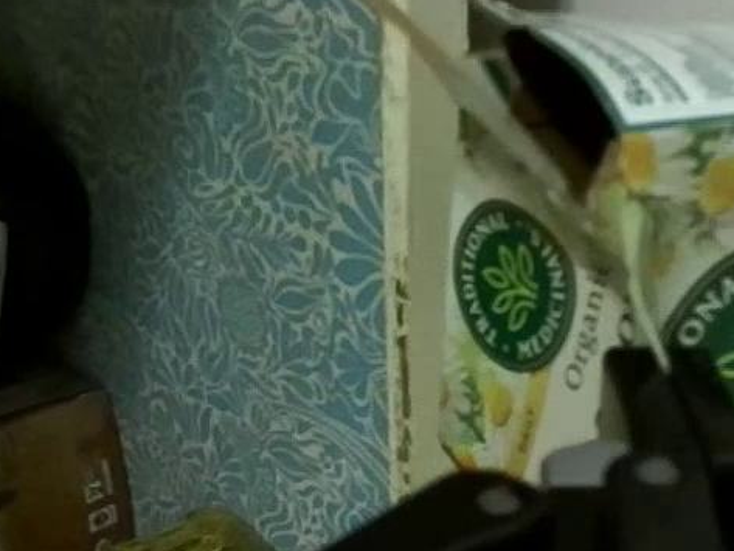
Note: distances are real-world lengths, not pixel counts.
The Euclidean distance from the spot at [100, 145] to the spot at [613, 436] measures 227 mm.
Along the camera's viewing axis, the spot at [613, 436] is 148 mm out.
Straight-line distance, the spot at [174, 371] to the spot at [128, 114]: 77 mm.
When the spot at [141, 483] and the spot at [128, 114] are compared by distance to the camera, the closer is the spot at [128, 114].
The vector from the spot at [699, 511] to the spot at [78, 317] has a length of 295 mm.
